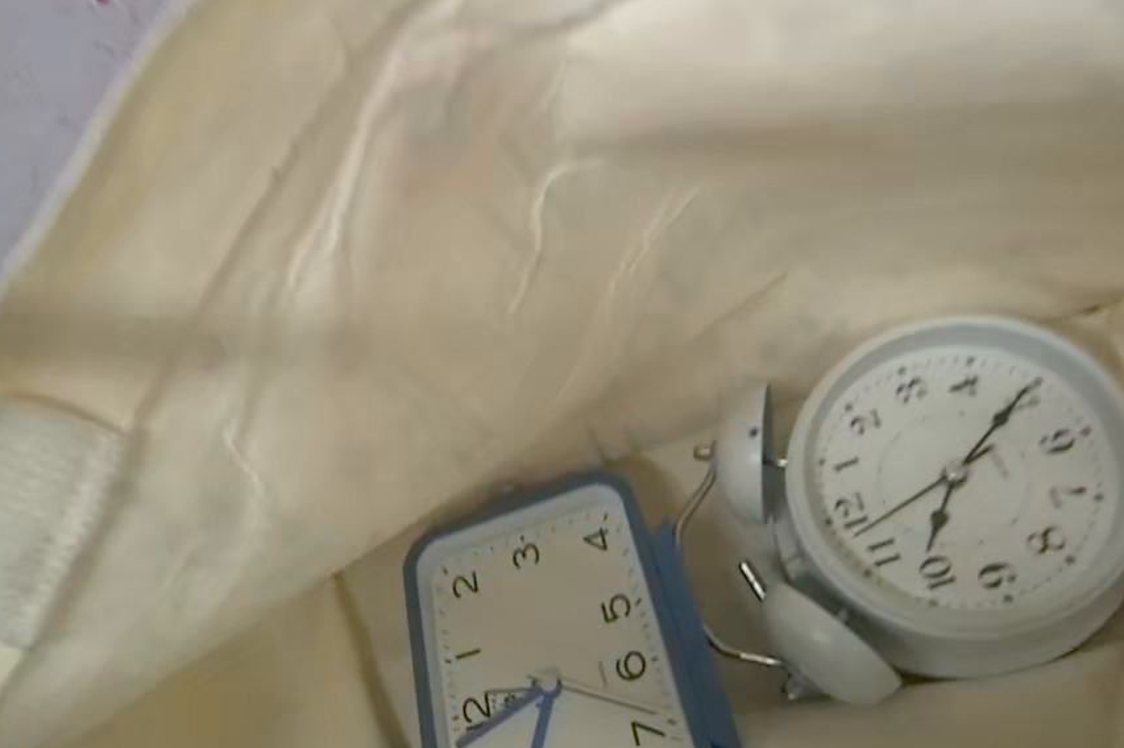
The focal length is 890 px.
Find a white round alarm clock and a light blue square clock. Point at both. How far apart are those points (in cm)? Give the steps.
White round alarm clock: pixel (955, 510), depth: about 29.2 cm
Light blue square clock: pixel (569, 692), depth: about 31.5 cm
Difference in the image plane: about 13.8 cm
Depth difference = 31.5 - 29.2 = 2.3 cm
Straight-line distance = sqrt(difference in the image plane^2 + depth difference^2) = sqrt(13.8^2 + 2.3^2) = 14.0 cm
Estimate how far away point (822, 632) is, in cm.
30.5
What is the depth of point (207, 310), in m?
0.15
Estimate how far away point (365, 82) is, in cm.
14.1
